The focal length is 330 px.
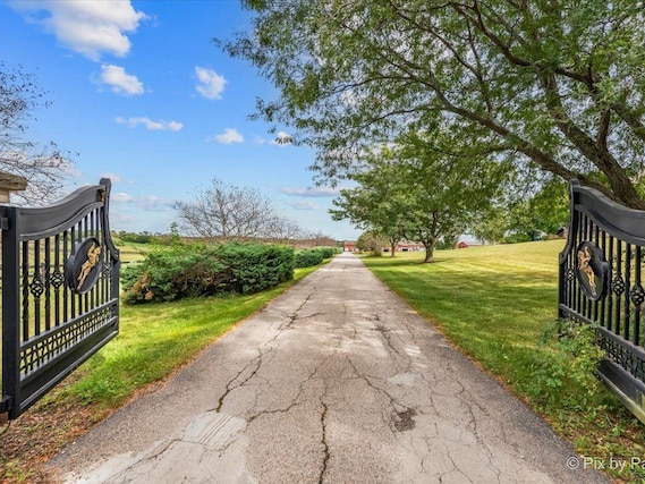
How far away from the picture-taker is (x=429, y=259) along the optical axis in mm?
23905

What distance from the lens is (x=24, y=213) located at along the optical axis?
2.70 metres

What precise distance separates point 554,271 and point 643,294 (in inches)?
619

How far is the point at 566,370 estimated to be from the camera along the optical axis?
141 inches

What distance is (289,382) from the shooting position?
3728mm

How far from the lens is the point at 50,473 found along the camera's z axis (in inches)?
91.4

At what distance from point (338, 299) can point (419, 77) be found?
586 centimetres

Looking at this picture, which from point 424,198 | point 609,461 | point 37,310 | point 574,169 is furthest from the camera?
point 424,198

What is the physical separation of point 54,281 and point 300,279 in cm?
1160

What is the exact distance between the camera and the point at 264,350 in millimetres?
4821

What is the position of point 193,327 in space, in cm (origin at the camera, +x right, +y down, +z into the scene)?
(-245, 162, 634)

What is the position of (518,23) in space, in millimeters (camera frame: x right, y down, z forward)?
(3787, -4212, 6135)

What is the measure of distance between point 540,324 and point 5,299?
7.52 metres

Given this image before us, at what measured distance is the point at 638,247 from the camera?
2.59 metres

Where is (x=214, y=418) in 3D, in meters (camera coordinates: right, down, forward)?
(-0.96, 1.59, 2.98)

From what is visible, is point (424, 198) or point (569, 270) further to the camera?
point (424, 198)

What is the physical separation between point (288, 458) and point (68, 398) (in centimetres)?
251

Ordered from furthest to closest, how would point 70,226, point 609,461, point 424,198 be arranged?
1. point 424,198
2. point 70,226
3. point 609,461

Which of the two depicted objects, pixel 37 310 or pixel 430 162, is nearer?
pixel 37 310

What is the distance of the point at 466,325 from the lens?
600 cm

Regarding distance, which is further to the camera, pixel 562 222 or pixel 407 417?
pixel 562 222

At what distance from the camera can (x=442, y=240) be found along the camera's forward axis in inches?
961

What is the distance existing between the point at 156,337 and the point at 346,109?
20.9 ft
